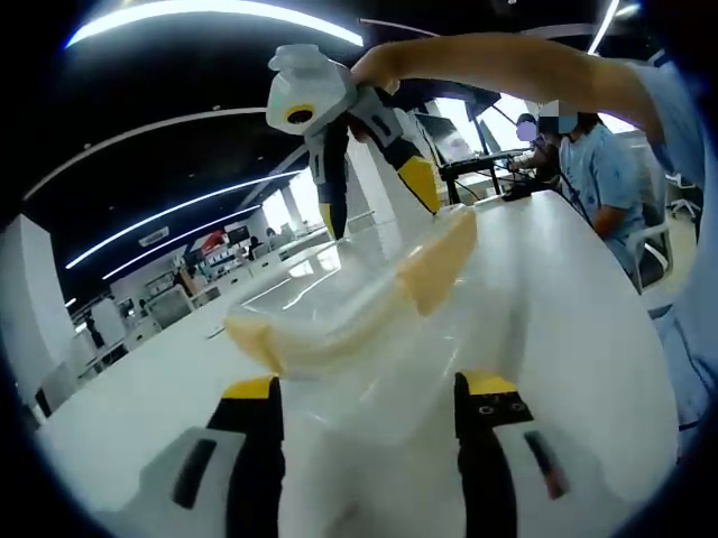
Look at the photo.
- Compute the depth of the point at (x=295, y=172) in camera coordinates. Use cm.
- The point at (x=295, y=172) sits about 512.0 cm away.
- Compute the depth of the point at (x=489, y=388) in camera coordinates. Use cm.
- The point at (x=489, y=388) sits about 7.9 cm away.
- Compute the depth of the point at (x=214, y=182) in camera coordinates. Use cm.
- The point at (x=214, y=182) sits about 390.1 cm away.
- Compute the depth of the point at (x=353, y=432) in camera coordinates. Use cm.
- The point at (x=353, y=432) sits about 10.8 cm away.
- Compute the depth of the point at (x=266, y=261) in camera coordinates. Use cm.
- The point at (x=266, y=261) sits about 253.4 cm away.
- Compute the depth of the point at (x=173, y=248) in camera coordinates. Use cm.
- The point at (x=173, y=248) sits about 492.6 cm away.
